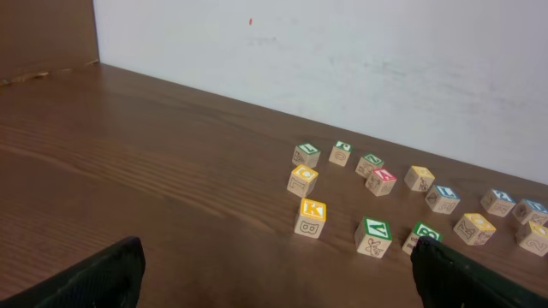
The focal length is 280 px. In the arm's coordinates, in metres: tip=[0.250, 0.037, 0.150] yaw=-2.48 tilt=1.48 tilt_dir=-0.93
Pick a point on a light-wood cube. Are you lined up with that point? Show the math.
Light-wood cube: pixel (474, 229)
Going straight down, the gripper lands: below the image
Error right in the image ≈ 0.297 m
Error up in the image ≈ 0.194 m
Image right, in the arm's axes = (cos(yaw), sin(yaw)) = (cos(-2.48), sin(-2.48)) = (-0.789, -0.614)
Image up, in the arm's axes = (-sin(yaw), cos(yaw)) = (0.614, -0.789)
Move = error right × image right + error up × image up = 0.297 × (-0.789, -0.614) + 0.194 × (0.614, -0.789) = (-0.115, -0.335) m
New position = tip + move = (0.250, 0.037) + (-0.115, -0.335) = (0.135, -0.298) m
Length of the move = √((-0.115)² + (-0.335)²) = 0.354 m
Lined up (within 0.02 m)? 0.354 ≥ 0.02, so no
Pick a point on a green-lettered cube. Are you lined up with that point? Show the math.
Green-lettered cube: pixel (370, 162)
Going straight down, the gripper lands: below the image
Error right in the image ≈ 0.184 m
Error up in the image ≈ 0.312 m
Image right, in the arm's axes = (cos(yaw), sin(yaw)) = (cos(-2.48), sin(-2.48)) = (-0.789, -0.614)
Image up, in the arm's axes = (-sin(yaw), cos(yaw)) = (0.614, -0.789)
Move = error right × image right + error up × image up = 0.184 × (-0.789, -0.614) + 0.312 × (0.614, -0.789) = (0.046, -0.359) m
New position = tip + move = (0.250, 0.037) + (0.046, -0.359) = (0.296, -0.322) m
Length of the move = √(0.046² + (-0.359)²) = 0.362 m
Lined up (within 0.02 m)? 0.362 ≥ 0.02, so no
